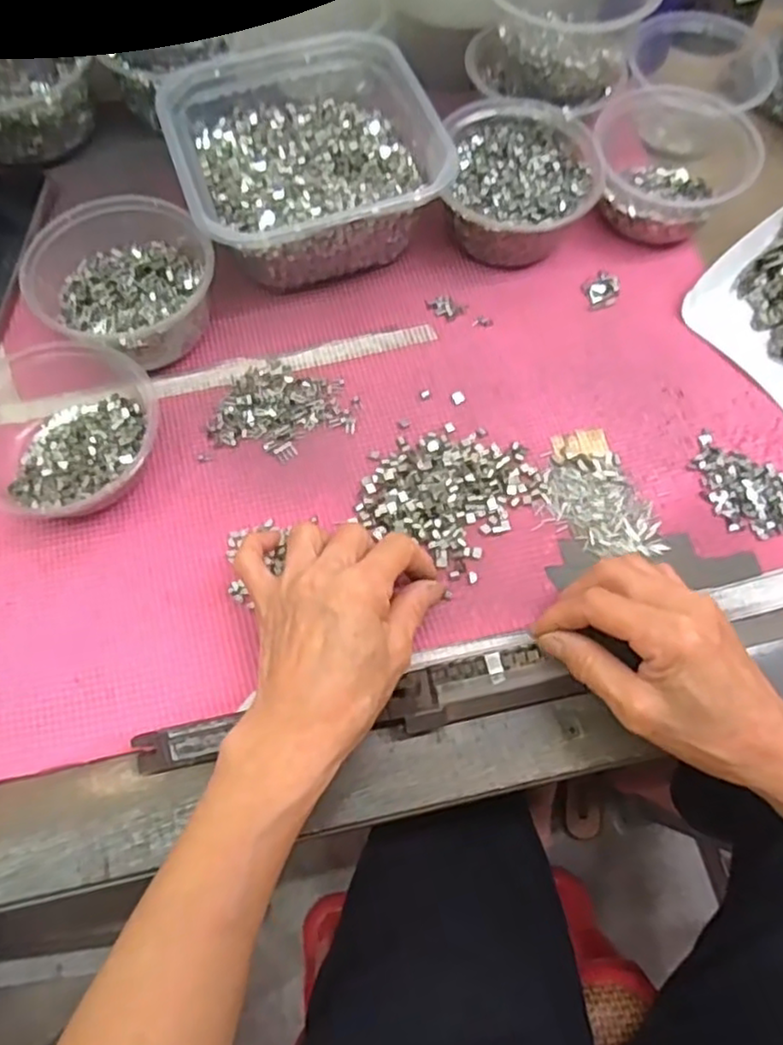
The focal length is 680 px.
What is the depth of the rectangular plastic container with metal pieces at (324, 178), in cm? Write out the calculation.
Edge pixels: (184, 197), (443, 126)
Physical span ≈ 19.3 cm
Span in pixels = √((443 − 184)² + (197 − 126)²) = 269 px
Depth = focal length × physical span / span in pixels = 680 × 19.3 / 269 = 48.8 cm
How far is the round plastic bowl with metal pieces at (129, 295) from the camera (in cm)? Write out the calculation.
Edge pixels: (19, 280), (212, 280)
Physical span ≈ 12.8 cm
Span in pixels = 212 − 19 = 193 px
Depth = focal length × physical span / span in pixels = 680 × 12.8 / 193 = 45.1 cm
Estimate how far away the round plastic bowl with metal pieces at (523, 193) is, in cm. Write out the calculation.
Edge pixels: (522, 98), (522, 268)
Physical span ≈ 12.1 cm
Span in pixels = 268 − 98 = 170 px
Depth = focal length × physical span / span in pixels = 680 × 12.1 / 170 = 48.4 cm
